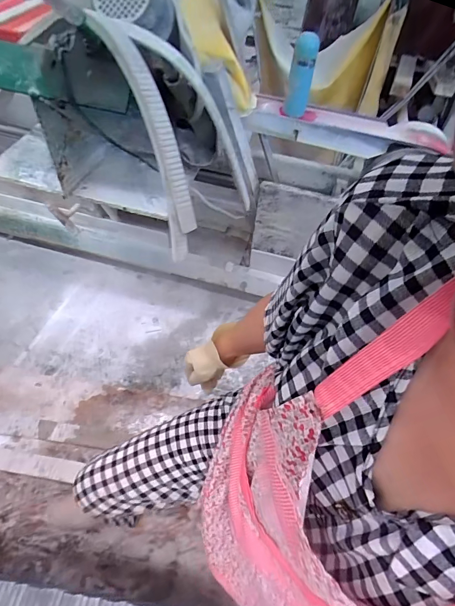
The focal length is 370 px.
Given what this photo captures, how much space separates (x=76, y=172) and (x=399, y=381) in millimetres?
1071

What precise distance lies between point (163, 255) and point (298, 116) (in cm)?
108.5

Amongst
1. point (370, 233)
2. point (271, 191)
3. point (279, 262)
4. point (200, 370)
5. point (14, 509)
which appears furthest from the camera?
point (279, 262)

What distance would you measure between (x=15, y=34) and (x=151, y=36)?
756 millimetres

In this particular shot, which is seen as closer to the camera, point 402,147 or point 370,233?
point 370,233

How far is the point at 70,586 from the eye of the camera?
89.8 centimetres

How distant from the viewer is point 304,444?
0.901 feet

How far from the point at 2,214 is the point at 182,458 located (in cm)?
224.8

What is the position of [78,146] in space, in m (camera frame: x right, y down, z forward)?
(-0.415, -0.436, 1.030)

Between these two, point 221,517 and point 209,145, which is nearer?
point 221,517

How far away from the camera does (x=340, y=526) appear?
0.280 meters

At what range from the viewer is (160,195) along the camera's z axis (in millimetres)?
1065

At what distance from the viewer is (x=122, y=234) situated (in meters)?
2.063

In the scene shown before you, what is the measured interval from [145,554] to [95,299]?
4.634 ft

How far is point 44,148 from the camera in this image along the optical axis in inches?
48.93

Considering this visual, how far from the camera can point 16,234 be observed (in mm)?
2525

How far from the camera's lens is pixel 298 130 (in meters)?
1.183

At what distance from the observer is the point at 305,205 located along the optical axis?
1.271 meters

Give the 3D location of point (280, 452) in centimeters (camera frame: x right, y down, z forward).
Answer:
(4.4, 12.3, 30.5)

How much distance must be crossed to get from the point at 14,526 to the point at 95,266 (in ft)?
5.473

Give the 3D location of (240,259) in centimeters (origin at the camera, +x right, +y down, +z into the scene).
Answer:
(7.8, -25.9, 218.1)

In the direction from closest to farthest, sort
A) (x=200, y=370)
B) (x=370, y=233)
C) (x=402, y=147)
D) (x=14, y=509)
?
1. (x=370, y=233)
2. (x=200, y=370)
3. (x=14, y=509)
4. (x=402, y=147)

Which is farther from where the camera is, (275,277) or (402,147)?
(275,277)
